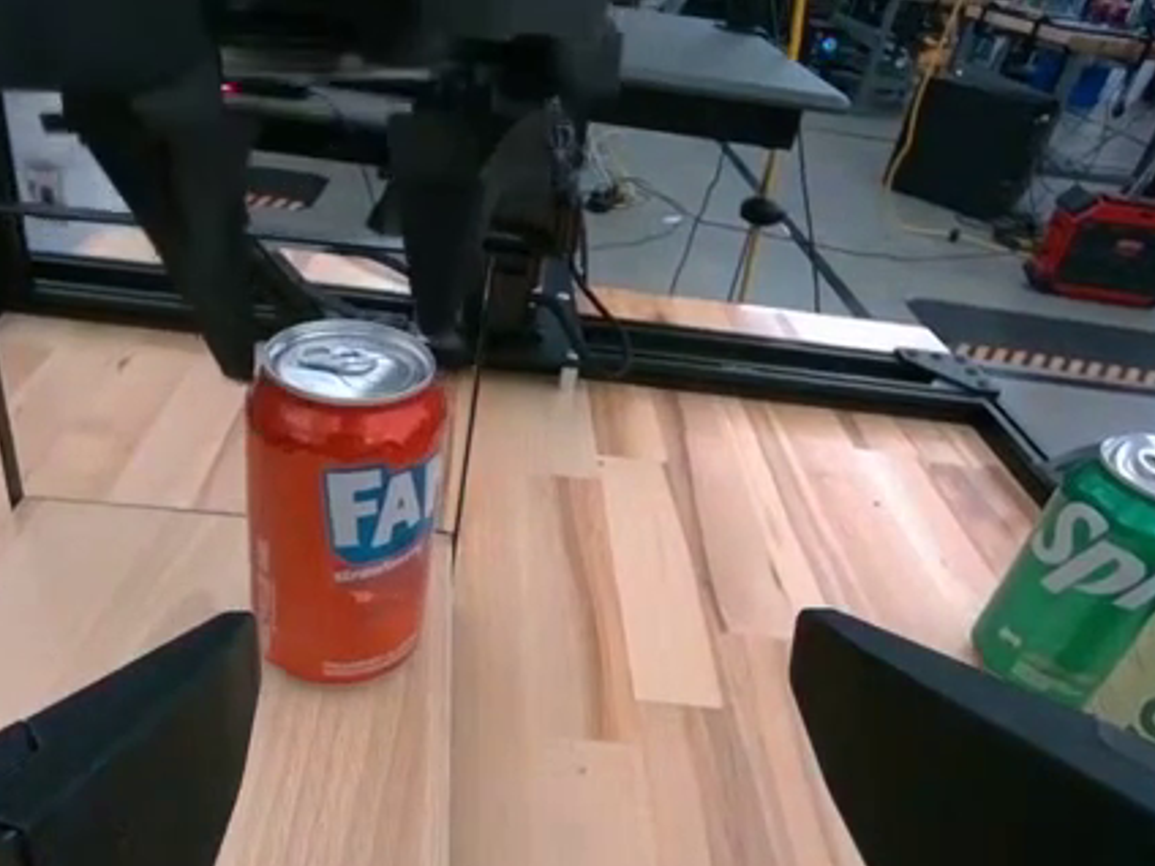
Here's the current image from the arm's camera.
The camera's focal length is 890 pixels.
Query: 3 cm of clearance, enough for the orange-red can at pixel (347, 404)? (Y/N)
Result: N.
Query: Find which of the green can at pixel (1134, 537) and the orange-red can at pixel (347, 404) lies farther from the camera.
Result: The green can.
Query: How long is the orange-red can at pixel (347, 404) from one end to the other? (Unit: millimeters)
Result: About 128 mm.
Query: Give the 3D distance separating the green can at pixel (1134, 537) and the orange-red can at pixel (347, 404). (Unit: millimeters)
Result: About 330 mm.
